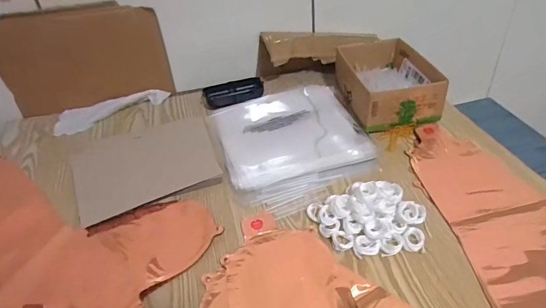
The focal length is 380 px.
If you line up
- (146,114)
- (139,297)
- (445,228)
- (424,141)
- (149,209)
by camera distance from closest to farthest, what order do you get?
(139,297), (445,228), (149,209), (424,141), (146,114)

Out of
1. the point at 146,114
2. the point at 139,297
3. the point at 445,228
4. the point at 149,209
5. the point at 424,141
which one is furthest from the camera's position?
the point at 146,114

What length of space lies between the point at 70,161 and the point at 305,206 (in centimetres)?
38.5

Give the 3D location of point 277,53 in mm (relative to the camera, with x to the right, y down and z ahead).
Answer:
(9, -188, 719)

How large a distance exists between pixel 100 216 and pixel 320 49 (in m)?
0.492

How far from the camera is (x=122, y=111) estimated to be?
725mm

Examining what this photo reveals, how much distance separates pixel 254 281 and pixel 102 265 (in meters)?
0.181

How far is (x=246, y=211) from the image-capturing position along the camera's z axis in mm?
496

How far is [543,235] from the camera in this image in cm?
42.4

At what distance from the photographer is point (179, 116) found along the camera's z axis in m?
0.693

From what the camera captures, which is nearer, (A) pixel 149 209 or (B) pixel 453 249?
(B) pixel 453 249

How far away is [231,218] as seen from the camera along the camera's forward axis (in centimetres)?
49.0

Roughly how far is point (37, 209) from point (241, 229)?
0.991ft

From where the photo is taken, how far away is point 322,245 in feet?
1.451

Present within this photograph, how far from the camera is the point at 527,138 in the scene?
23.90 inches

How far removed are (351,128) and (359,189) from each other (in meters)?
0.152

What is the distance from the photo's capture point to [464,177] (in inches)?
20.21

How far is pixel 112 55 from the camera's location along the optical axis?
70.5 centimetres

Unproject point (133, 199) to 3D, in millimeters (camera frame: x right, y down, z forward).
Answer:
(-196, 64, 537)

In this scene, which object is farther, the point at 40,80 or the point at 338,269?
the point at 40,80

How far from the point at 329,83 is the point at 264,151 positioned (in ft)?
0.825

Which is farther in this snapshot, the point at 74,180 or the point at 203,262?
the point at 74,180

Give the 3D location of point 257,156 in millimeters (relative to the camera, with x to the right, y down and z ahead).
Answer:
(-23, 3, 576)
